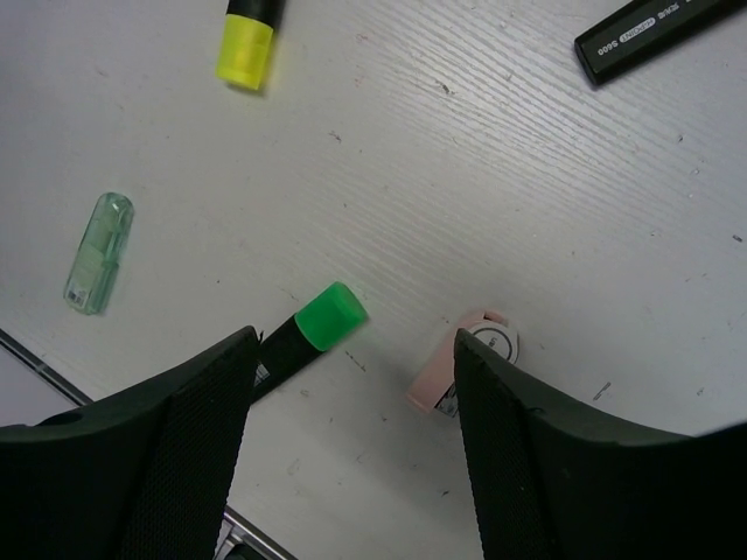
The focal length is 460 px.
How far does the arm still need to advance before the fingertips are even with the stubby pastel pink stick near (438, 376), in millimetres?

Approx. 29 millimetres

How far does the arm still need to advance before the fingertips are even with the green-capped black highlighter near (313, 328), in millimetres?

Approx. 60 millimetres

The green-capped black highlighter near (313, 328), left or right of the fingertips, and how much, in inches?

Left by 1.1 inches

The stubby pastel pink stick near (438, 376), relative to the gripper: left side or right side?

Right

